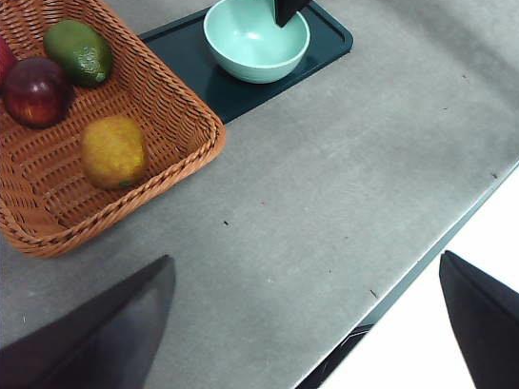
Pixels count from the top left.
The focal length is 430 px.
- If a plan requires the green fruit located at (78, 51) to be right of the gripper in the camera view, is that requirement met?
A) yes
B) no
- B)
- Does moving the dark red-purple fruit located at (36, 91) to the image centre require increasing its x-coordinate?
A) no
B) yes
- B)
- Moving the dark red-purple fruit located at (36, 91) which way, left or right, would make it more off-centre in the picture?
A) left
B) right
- A)
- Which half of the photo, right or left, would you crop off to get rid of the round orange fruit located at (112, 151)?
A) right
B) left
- B)
